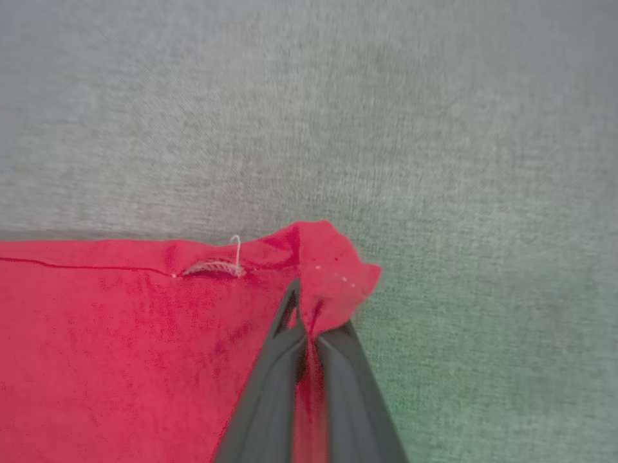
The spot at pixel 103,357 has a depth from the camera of 4.6 inches.
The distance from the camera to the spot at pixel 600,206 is 5.1 inches.
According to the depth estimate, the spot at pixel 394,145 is 5.4 inches from the camera.
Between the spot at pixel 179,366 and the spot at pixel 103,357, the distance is 1.2 inches.
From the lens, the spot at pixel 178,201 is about 5.3 inches away.
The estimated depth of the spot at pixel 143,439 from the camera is 4.3 inches.
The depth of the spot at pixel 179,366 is 4.5 inches.
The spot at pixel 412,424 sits 4.6 inches from the camera.
